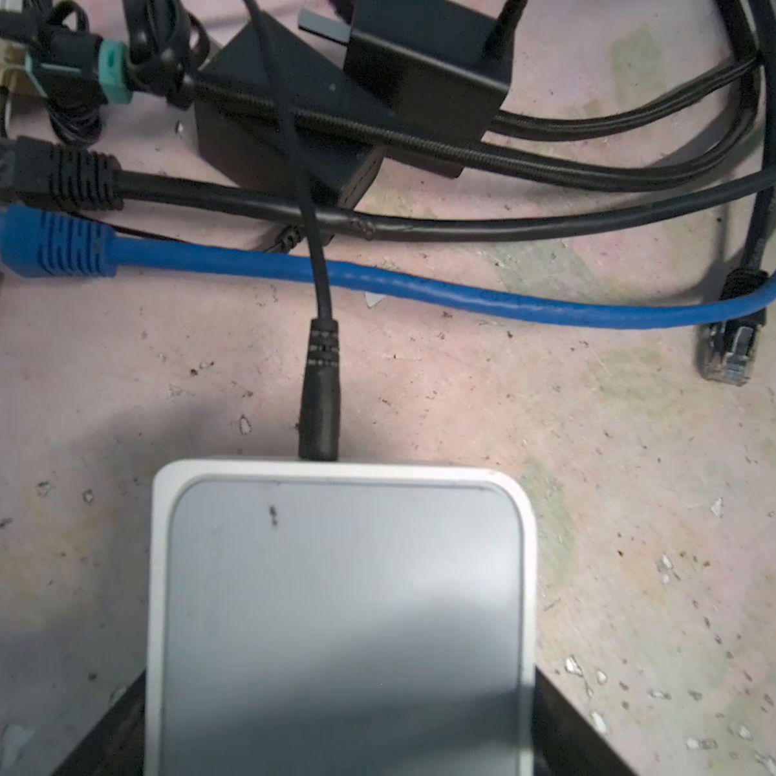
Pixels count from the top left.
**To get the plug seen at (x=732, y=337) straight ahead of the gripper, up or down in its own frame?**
Up.

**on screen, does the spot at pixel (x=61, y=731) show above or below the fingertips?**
Below.

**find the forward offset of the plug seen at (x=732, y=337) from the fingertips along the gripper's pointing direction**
89 millimeters.

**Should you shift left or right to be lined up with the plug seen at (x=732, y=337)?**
Right.

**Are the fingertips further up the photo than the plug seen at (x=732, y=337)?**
No.

